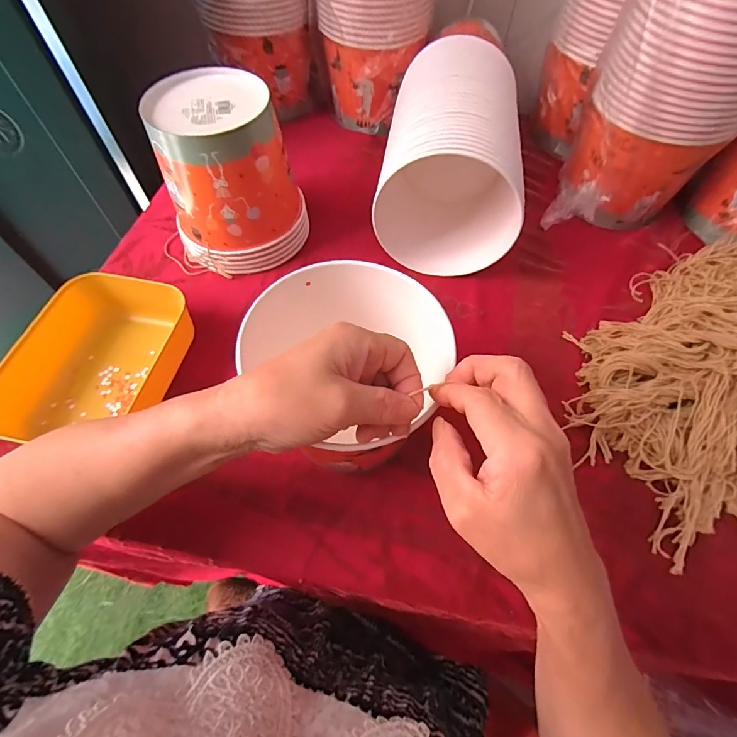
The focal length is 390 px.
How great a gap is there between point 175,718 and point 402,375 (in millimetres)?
215

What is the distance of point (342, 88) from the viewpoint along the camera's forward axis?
0.624 metres

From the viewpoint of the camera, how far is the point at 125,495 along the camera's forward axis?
10.25 inches

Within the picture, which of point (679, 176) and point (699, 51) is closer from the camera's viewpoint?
point (699, 51)

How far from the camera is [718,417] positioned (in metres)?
0.373

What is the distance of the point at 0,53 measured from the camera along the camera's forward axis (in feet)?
1.400

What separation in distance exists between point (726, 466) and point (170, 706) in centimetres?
47.0

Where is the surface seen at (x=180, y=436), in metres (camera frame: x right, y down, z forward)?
(-0.106, 0.038, 0.220)

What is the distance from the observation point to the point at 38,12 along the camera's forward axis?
1.431 feet

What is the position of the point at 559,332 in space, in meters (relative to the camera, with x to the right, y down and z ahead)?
(0.230, -0.043, 0.468)

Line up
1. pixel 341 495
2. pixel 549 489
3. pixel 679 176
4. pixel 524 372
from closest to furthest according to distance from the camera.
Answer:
pixel 549 489, pixel 524 372, pixel 341 495, pixel 679 176

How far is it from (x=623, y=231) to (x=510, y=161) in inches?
9.96

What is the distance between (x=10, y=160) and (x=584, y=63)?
0.812m

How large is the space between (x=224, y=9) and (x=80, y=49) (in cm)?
19.7

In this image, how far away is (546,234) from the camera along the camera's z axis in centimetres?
55.2

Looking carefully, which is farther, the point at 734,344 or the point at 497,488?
the point at 734,344

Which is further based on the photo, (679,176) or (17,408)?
(679,176)

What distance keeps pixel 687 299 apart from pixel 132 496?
565 millimetres

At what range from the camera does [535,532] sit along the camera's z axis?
0.195 meters

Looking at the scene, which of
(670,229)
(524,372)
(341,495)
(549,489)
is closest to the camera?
(549,489)

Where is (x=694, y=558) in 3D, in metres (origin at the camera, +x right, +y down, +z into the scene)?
(0.285, 0.167, 0.342)

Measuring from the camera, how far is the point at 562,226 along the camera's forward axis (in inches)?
21.92

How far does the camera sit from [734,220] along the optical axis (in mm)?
513
